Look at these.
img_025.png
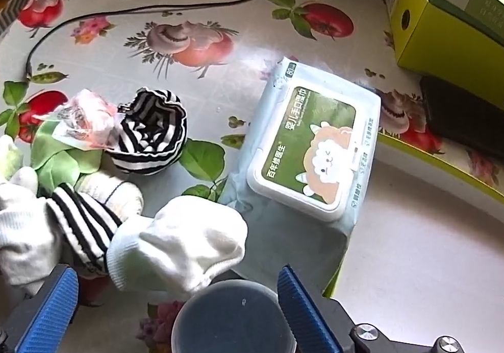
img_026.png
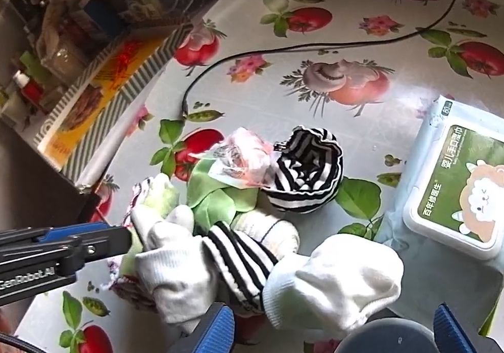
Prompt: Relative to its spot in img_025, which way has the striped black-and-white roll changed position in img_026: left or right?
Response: right

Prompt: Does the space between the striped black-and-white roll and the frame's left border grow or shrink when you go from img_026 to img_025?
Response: shrink

